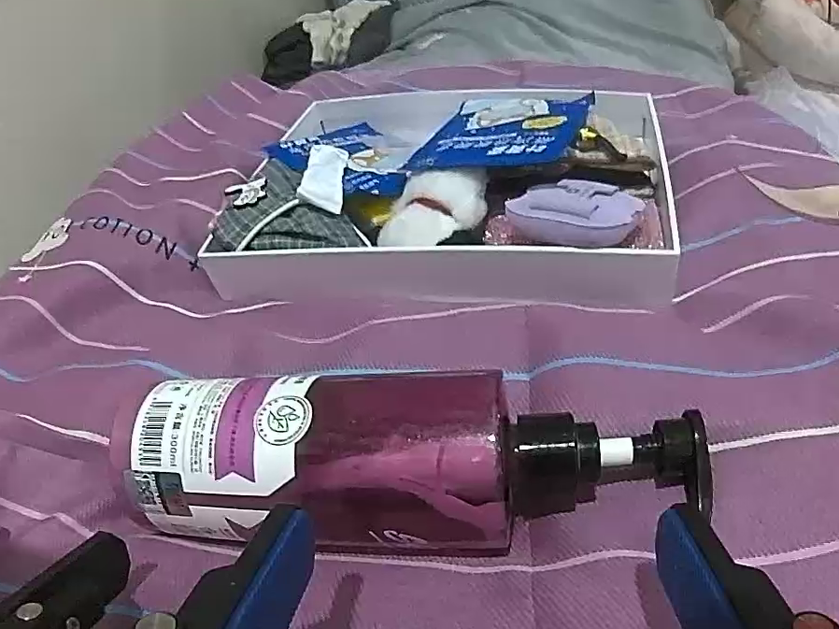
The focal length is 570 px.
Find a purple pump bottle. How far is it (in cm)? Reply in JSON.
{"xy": [400, 464], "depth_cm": 15.2}
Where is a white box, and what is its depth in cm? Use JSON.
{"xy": [425, 274], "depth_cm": 28.5}
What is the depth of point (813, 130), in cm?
40.2
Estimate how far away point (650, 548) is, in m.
0.159
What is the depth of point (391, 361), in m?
0.231
